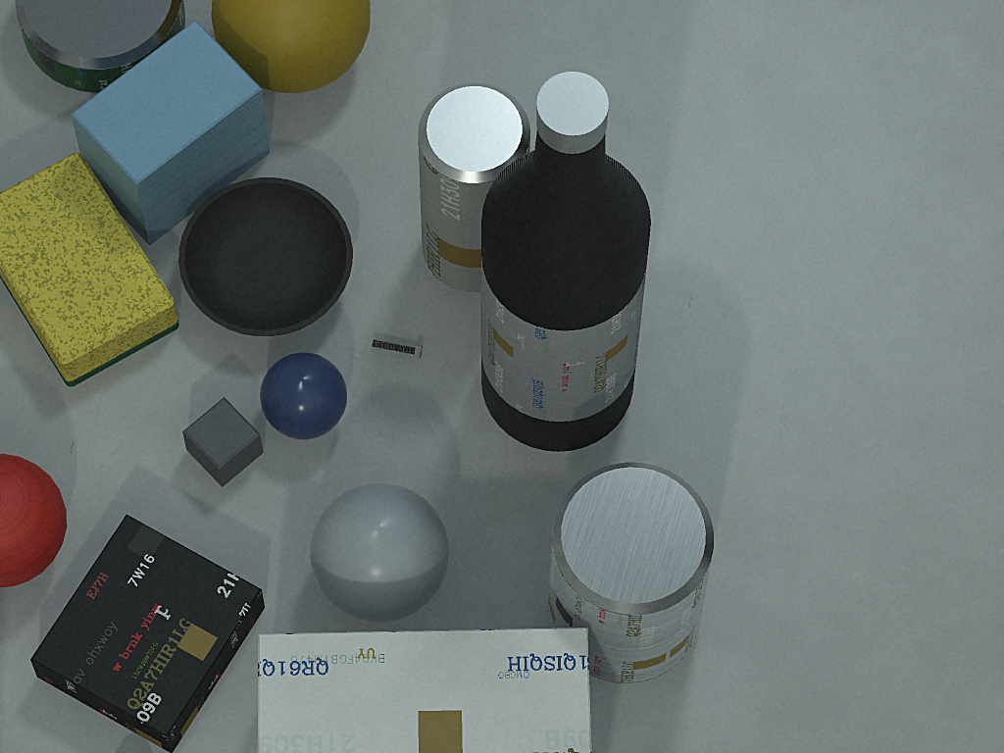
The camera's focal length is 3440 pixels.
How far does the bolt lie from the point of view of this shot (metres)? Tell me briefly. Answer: It's 1.71 meters away.
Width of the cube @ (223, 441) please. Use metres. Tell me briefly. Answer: My estimate is 0.03 meters.
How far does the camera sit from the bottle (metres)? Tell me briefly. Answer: Roughly 1.52 meters from the viewpoint.
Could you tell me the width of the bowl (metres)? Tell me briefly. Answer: Best guess: 0.09 meters.
